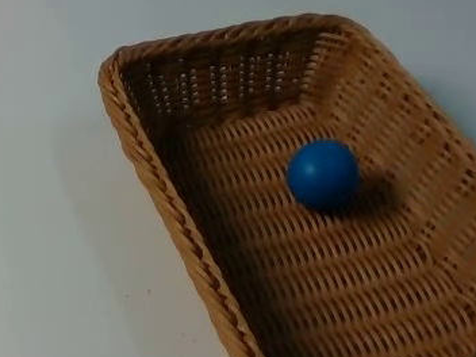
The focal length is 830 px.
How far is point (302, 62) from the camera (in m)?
0.594
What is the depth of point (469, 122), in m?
0.618
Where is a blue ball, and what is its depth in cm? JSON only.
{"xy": [322, 179], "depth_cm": 51.2}
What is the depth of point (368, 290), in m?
0.497
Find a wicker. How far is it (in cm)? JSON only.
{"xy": [386, 306], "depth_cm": 48.9}
